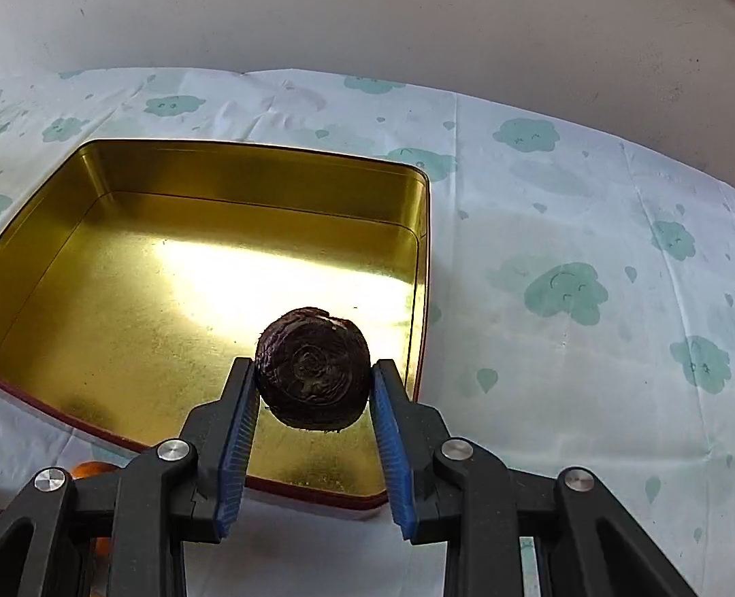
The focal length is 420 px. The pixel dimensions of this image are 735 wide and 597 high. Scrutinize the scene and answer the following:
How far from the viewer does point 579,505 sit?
0.062m

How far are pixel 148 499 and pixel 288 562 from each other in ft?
0.384

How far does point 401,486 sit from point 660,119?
0.603 m

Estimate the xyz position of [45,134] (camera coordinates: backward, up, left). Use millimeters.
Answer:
(-317, 167, 333)

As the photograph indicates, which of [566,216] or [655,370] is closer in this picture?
[655,370]

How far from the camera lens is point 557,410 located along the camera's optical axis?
198 millimetres

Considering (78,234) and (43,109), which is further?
(43,109)

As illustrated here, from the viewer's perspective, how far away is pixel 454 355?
0.214 metres

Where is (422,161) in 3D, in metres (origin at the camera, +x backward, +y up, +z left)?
(-0.312, 0.105, -0.044)

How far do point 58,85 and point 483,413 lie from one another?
23.36 inches

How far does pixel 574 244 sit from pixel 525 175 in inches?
3.00

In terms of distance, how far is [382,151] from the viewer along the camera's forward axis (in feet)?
1.037

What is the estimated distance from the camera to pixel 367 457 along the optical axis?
0.588ft

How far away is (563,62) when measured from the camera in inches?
16.59

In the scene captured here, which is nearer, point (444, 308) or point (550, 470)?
point (550, 470)

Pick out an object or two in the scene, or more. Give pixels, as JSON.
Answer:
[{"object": "dark ridged water chestnut", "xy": [314, 377]}]

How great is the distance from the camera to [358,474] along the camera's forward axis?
0.175 meters

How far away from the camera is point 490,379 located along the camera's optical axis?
20.8 cm
